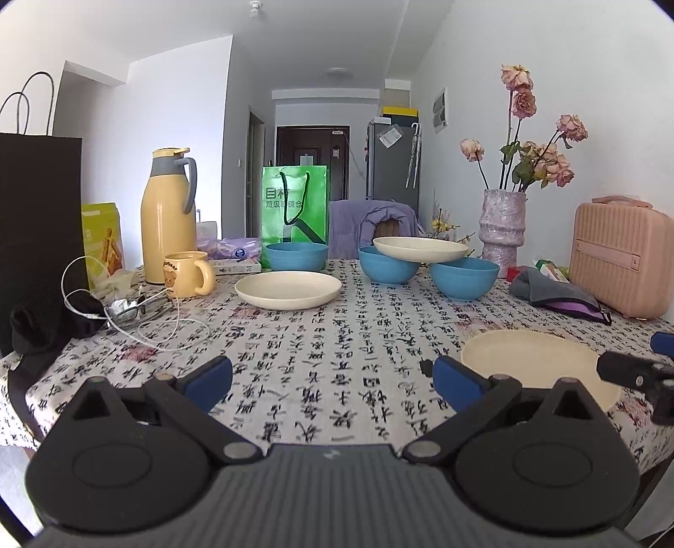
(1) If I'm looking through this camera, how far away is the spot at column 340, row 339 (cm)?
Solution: around 40.5 centimeters
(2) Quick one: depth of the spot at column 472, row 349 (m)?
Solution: around 0.327 meters
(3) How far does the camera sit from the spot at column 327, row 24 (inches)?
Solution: around 87.9 inches
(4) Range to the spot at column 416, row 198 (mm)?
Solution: around 3171 millimeters
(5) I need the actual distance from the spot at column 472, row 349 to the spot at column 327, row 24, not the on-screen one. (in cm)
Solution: around 313.4 centimeters
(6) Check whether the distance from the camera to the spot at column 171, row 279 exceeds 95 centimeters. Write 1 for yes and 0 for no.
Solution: 0
